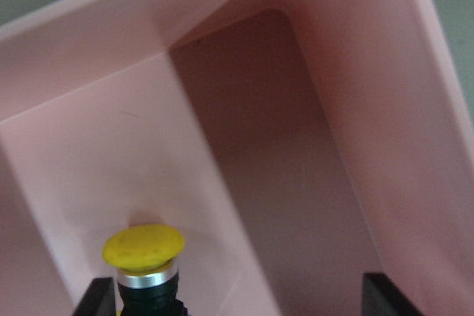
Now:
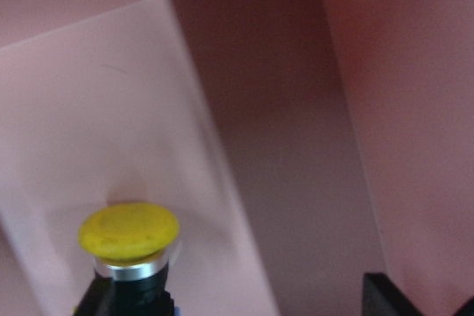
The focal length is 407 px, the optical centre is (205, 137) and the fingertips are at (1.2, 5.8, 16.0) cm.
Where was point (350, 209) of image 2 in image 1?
[343, 220]
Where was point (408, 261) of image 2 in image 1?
[401, 262]
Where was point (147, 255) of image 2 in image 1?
[157, 266]
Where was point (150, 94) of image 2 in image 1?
[159, 134]
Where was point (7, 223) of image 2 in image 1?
[50, 243]
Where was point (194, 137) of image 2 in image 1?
[198, 167]
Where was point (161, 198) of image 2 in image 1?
[174, 220]
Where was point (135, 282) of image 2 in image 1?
[147, 289]
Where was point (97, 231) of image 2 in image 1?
[116, 246]
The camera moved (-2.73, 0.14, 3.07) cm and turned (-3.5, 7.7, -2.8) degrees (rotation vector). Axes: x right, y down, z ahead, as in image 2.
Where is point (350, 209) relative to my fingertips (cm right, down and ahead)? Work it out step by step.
In image 1: (343, 220)
Lens distortion: small
Corrected for the turn = (343, 220) rotated by (3.5, -7.7, 2.8) degrees = (280, 197)
Parallax in x = 280 − 350 = -70 px
Pixels from centre = 280 − 205 = 75 px
Depth = (focal length × move right − pixels from centre × move ahead) ÷ parallax = (407 × (-2.73) − 75 × 3.07) ÷ (-70) = (-1111.11 − 230.25) ÷ (-70) = -1341.36 ÷ (-70) = 19.2 cm
Right of the camera = (x − centre x) × depth ÷ focal length = (350 − 205) × 19.2 ÷ 407 = 6.8 cm
Down from the camera = (y − centre y) × depth ÷ focal length = (209 − 137) × 19.2 ÷ 407 = 3.4 cm
Offset = (right, down, depth) − fingertips = (6.8, 3.4, 19.2) − (1.2, 5.8, 16.0) = (5.6, -2.4, 3.2) cm
If I closed now, would that point be between the fingertips? no
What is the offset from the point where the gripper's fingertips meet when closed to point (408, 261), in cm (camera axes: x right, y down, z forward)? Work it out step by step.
In image 1: (401, 262)
Lens distortion: small
Corrected for the turn = (401, 262) rotated by (3.5, -7.7, 2.8) degrees = (330, 237)
Parallax in x = 330 − 408 = -78 px
Pixels from centre = 330 − 205 = 125 px
Depth = (focal length × move right − pixels from centre × move ahead) ÷ parallax = (407 × (-2.73) − 125 × 3.07) ÷ (-78) = (-1111.11 − 383.75) ÷ (-78) = -1494.86 ÷ (-78) = 19.2 cm
Right of the camera = (x − centre x) × depth ÷ focal length = (408 − 205) × 19.2 ÷ 407 = 9.6 cm
Down from the camera = (y − centre y) × depth ÷ focal length = (261 − 137) × 19.2 ÷ 407 = 5.8 cm
Offset = (right, down, depth) − fingertips = (9.6, 5.8, 19.2) − (1.2, 5.8, 16.0) = (8.4, 0.0, 3.2) cm
If I closed now, would that point be between the fingertips? no
